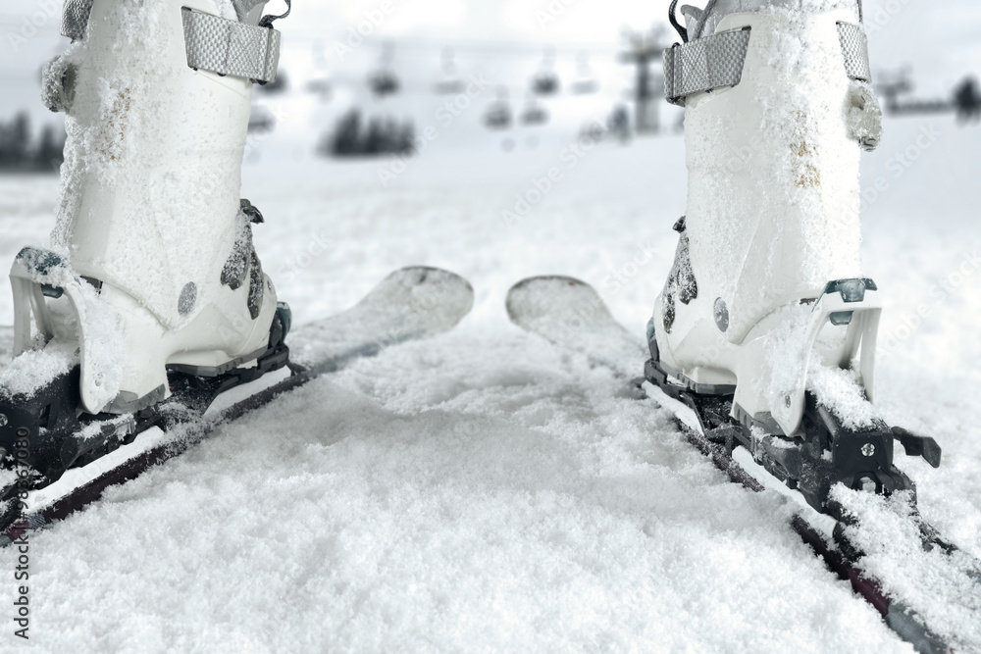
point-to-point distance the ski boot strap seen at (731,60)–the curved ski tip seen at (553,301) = 19.6 inches.
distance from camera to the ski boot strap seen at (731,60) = 26.7 inches.
